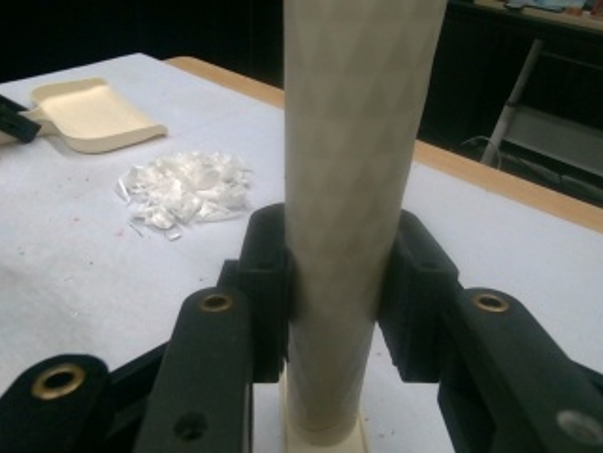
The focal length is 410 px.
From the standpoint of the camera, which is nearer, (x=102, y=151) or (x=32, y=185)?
(x=32, y=185)

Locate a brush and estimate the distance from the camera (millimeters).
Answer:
(360,114), 65 millimeters

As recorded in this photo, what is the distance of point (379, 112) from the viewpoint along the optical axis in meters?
0.065

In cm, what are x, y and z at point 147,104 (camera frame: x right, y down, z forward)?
(-20.1, -15.9, 53.2)

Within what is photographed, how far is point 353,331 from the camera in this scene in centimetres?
9.7

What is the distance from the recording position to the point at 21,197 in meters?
0.358

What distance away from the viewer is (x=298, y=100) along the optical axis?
6.8 centimetres

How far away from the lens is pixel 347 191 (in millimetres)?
73

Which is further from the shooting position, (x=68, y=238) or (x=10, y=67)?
(x=10, y=67)

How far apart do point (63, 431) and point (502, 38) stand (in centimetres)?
177.6

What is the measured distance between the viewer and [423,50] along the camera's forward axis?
2.46 inches

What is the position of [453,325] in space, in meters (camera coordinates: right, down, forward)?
(0.027, 0.017, 0.072)

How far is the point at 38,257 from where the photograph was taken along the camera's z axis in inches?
11.93

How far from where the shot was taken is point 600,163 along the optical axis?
1445 millimetres

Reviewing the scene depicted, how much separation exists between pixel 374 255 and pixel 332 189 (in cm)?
1.9

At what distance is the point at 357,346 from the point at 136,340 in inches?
7.80

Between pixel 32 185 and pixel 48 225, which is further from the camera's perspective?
pixel 32 185

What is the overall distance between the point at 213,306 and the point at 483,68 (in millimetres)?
1791
